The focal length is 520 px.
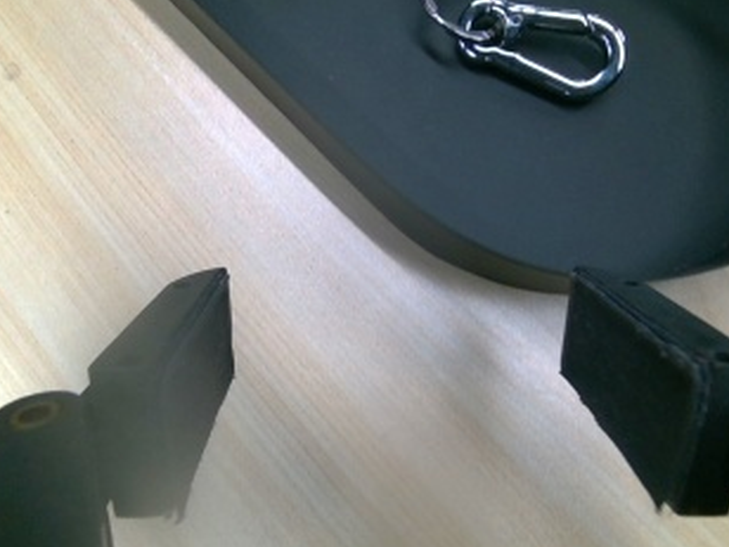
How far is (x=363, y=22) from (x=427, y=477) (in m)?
0.137

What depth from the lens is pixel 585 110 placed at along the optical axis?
155mm

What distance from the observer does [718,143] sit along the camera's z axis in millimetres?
152

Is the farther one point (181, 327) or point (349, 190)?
point (349, 190)

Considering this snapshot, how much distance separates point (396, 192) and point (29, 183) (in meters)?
0.117

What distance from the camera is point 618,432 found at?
8.5 cm

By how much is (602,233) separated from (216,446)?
4.90 inches

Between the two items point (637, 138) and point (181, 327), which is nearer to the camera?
point (181, 327)

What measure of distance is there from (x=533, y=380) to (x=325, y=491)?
0.064 metres

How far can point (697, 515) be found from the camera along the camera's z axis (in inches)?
2.82

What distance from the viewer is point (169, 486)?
70 millimetres

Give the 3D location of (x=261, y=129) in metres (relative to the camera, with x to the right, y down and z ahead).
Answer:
(-0.032, -0.044, 0.157)

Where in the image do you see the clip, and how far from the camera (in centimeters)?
(545, 46), 15.9 centimeters

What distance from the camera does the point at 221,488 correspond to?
0.458 ft

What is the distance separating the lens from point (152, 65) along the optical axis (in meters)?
0.162

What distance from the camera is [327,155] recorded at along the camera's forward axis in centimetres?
14.7

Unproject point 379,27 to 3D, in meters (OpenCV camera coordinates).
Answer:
(0.005, -0.078, 0.161)

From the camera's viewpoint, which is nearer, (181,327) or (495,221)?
(181,327)
